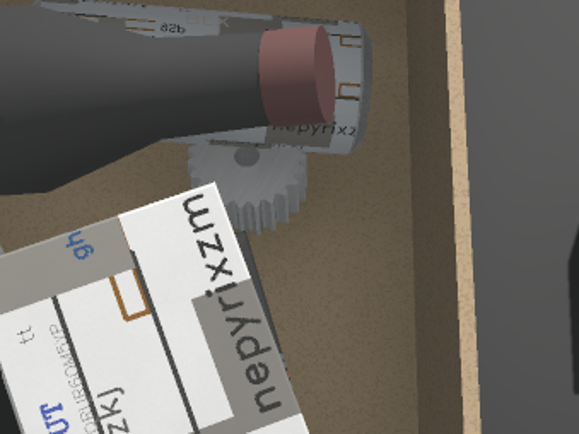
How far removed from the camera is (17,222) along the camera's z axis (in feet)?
2.254

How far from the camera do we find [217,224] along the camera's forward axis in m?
0.422

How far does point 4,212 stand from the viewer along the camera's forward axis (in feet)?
2.262

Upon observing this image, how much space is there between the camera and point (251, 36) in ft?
1.647

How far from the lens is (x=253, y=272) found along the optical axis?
490 millimetres

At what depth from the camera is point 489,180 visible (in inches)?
27.34

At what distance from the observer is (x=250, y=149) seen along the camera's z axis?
2.225 ft

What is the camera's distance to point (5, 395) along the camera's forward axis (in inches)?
18.63
